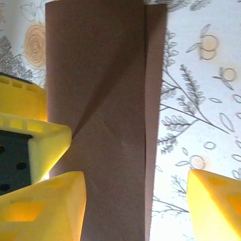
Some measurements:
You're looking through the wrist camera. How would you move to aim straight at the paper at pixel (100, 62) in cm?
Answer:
2 to the left and 1 up
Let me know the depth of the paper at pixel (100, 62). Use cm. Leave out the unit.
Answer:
17
